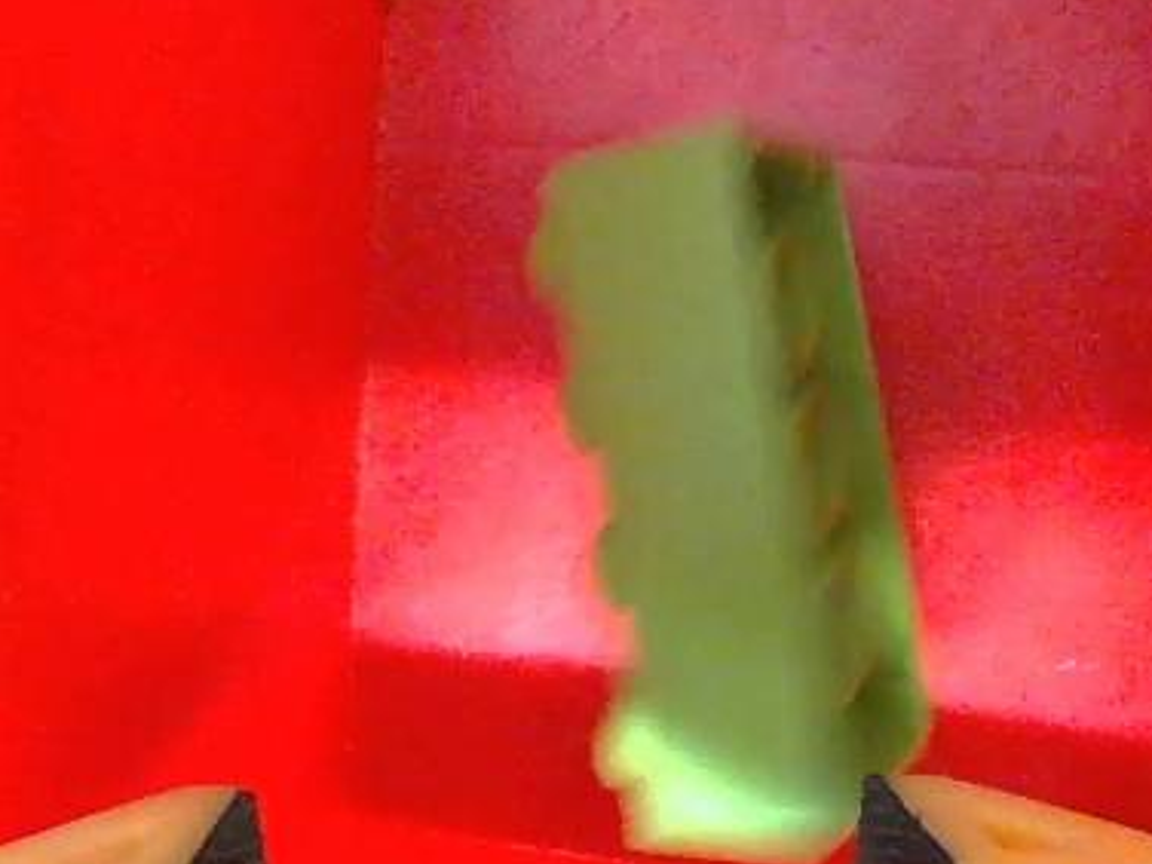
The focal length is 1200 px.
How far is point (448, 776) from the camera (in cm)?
15.0
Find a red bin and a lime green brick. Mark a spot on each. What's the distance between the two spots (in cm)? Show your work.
Red bin: pixel (142, 261), depth ~ 10.2 cm
Lime green brick: pixel (736, 537), depth ~ 10.9 cm
Gap across the image ~ 5.7 cm
Depth gap = 10.9 - 10.2 = 0.7 cm
Straight-line distance = sqrt(gap across the image**2 + depth gap**2) = sqrt(5.7**2 + 0.7**2) = 5.7 cm
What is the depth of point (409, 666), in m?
0.15
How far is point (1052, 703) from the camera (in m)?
0.14
